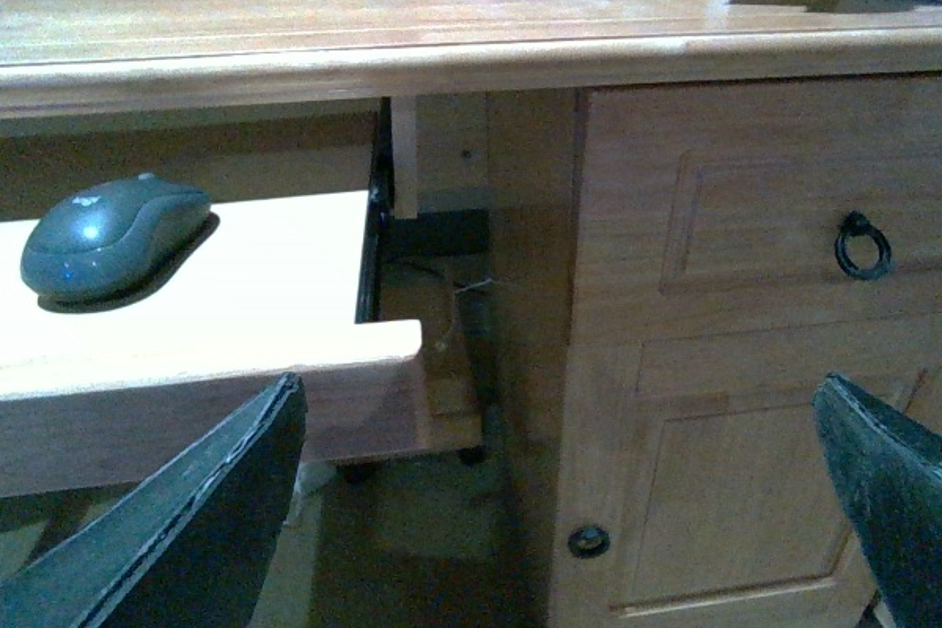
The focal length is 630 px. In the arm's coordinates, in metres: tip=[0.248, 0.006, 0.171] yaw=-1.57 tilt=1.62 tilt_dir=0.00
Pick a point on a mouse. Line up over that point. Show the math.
Mouse: pixel (103, 241)
Spot straight below the gripper: (552, 413)
Offset right in the image ≈ -0.177 m
Offset up in the image ≈ 0.153 m
Image right, in the arm's axes = (cos(yaw), sin(yaw)) = (cos(-1.57), sin(-1.57)) = (0.001, -1.000)
Image up, in the arm's axes = (-sin(yaw), cos(yaw)) = (1.000, 0.001)
Move = offset right × image right + offset up × image up = -0.177 × (0.001, -1.000) + 0.153 × (1.000, 0.001) = (0.153, 0.177) m
Goal = tip + move = (0.248, 0.006) + (0.153, 0.177) = (0.401, 0.183) m
Length of the move = √(0.153² + 0.177²) = 0.234 m
Lined up already (within 0.02 m)? 0.234 ≥ 0.02, so no
